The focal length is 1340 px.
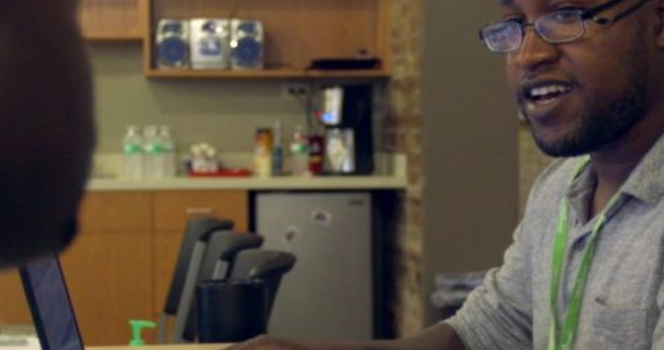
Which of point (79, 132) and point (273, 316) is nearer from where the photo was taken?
point (79, 132)

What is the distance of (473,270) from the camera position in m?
5.32

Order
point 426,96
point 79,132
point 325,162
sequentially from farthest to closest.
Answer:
point 325,162
point 426,96
point 79,132

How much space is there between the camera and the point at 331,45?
21.9 ft

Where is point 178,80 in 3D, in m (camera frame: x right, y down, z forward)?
(-0.76, -0.46, 6.67)

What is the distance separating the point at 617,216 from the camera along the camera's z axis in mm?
1614

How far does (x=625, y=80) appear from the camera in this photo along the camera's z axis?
169cm

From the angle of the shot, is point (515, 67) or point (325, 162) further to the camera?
point (325, 162)

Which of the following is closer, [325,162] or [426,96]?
[426,96]

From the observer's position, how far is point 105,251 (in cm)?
580

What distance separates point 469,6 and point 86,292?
80.4 inches

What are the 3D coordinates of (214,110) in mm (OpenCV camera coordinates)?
(-581, -319, 6691)

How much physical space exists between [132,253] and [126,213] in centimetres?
17

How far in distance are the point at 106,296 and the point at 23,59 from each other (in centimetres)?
539

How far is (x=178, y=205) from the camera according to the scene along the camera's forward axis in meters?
5.83

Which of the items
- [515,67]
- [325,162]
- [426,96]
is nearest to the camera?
[515,67]

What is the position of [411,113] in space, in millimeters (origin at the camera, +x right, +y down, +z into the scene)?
(337, -262, 5723)

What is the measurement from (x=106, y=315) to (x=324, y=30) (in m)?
1.86

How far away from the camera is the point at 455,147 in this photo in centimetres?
531

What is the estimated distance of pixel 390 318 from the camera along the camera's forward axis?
635 centimetres

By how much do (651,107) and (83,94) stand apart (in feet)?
4.07

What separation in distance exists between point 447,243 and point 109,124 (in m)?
2.08

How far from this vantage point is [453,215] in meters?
5.32
